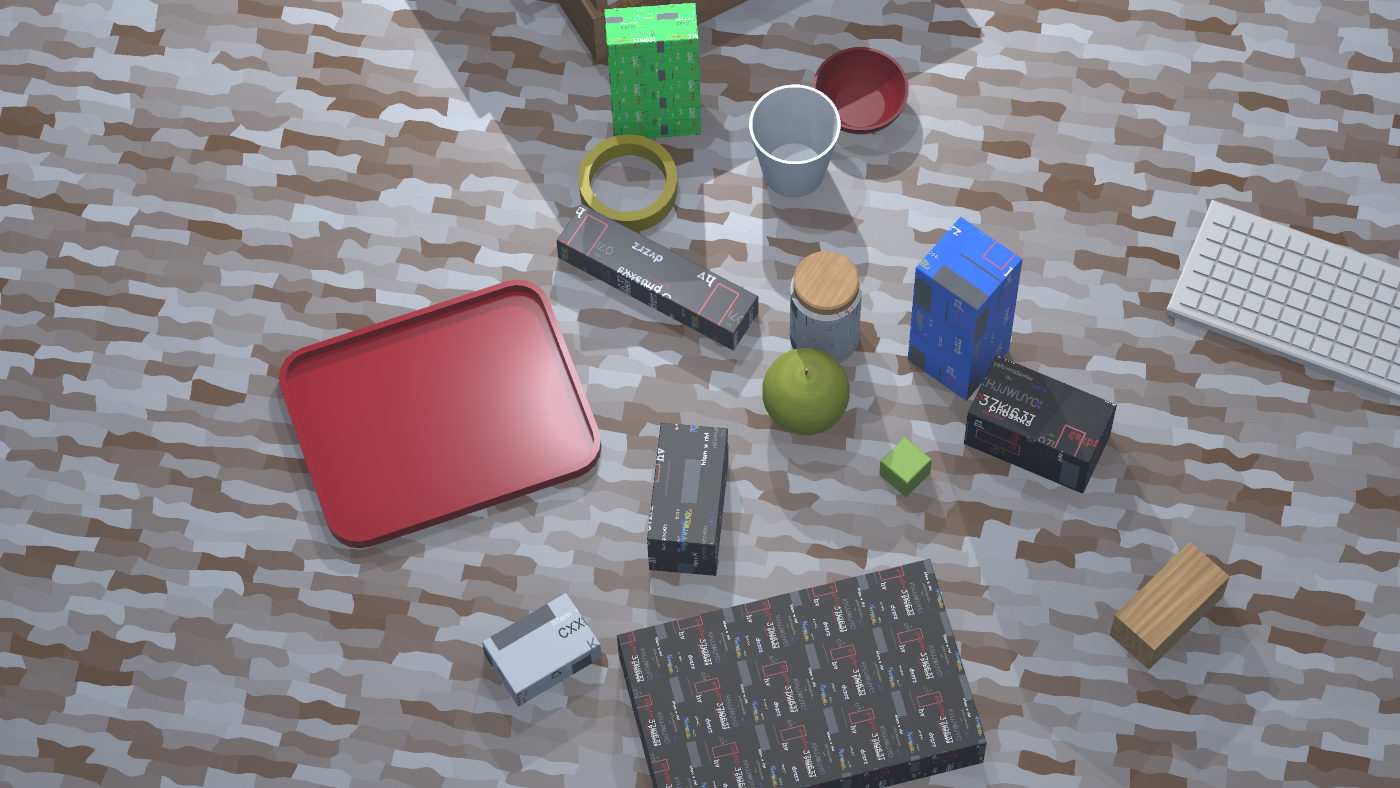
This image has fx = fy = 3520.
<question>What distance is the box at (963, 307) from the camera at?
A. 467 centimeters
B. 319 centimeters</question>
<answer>B. 319 centimeters</answer>
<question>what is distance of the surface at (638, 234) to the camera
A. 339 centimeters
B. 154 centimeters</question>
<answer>A. 339 centimeters</answer>
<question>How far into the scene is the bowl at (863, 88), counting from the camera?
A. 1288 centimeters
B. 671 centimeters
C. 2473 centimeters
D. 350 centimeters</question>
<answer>D. 350 centimeters</answer>
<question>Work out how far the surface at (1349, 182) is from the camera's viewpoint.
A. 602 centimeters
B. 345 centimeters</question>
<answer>B. 345 centimeters</answer>
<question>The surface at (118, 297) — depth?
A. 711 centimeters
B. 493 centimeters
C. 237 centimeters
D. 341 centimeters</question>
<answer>D. 341 centimeters</answer>
